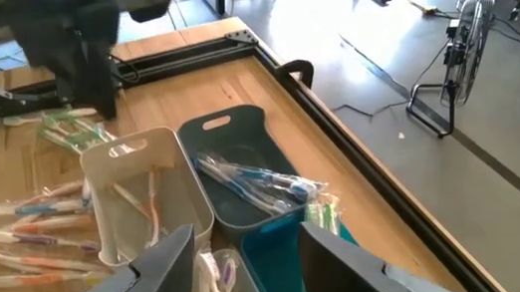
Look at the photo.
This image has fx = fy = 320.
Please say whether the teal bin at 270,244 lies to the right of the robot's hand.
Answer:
yes
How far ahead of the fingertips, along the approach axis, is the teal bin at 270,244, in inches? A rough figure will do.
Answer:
10 in
